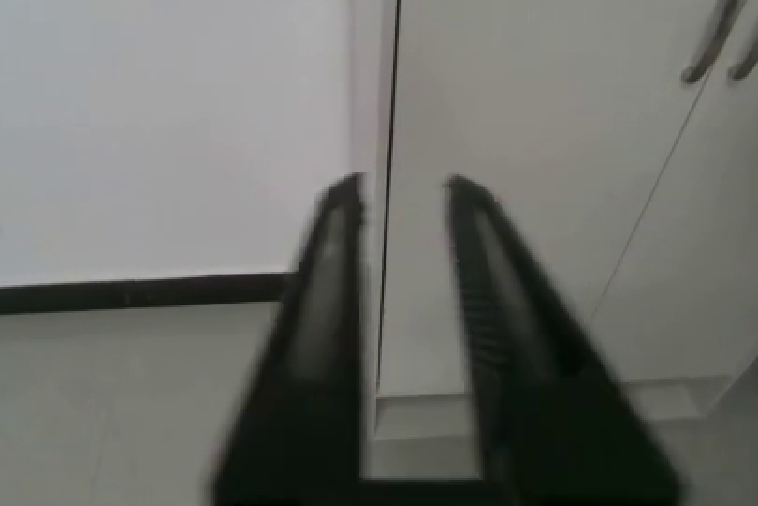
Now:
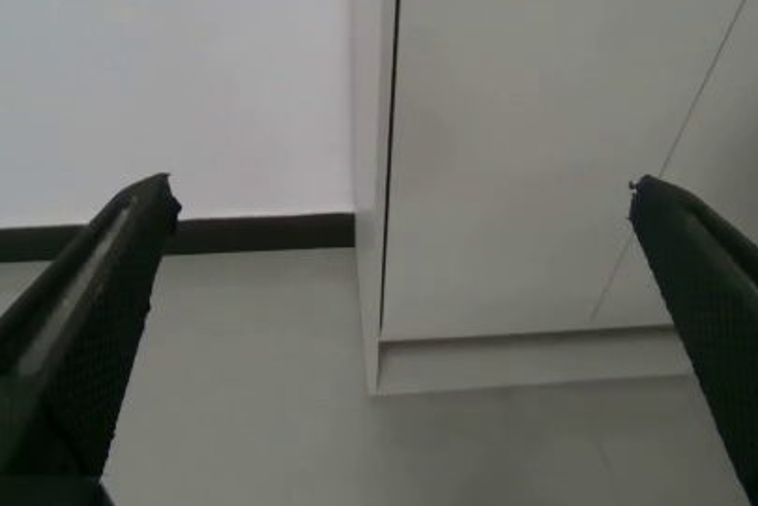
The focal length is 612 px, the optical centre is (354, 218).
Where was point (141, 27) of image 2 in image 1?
[166, 122]
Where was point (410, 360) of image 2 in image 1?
[404, 407]
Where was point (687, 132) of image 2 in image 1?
[637, 243]
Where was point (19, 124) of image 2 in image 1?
[55, 200]
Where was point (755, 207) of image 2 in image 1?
[700, 294]
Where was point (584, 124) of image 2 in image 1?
[548, 240]
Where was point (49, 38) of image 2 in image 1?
[85, 132]
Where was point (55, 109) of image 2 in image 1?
[87, 188]
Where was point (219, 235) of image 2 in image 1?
[232, 288]
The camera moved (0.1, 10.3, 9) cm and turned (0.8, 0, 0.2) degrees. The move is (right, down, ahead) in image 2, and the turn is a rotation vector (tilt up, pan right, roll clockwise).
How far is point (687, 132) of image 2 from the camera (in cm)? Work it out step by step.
In image 1: (637, 243)
Lens distortion: small
Without the rotation = (637, 243) rotated by (-0.8, 0, -0.2) degrees = (637, 251)
Disparity in y = 251 - 132 = 119 px
Pixels from centre = 251 - 218 = 33 px
Depth = (focal length · move down - pixels from centre · move ahead) / disparity = (612 · 10.3 - 33 · 9) / 119 = (6303.6 - 297) / 119 = 6006.6 / 119 = 50.5 cm
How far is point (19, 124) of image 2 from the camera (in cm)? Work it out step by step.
In image 1: (55, 200)
Lens distortion: small
Without the rotation = (55, 200) rotated by (-0.8, 0, -0.2) degrees = (55, 210)
Disparity in y = 210 - 124 = 86 px
Pixels from centre = 210 - 218 = -8 px
Depth = (focal length · move down - pixels from centre · move ahead) / disparity = (612 · 10.3 - (-8) · 9) / 86 = (6303.6 - (-72)) / 86 = 6375.6 / 86 = 74.1 cm
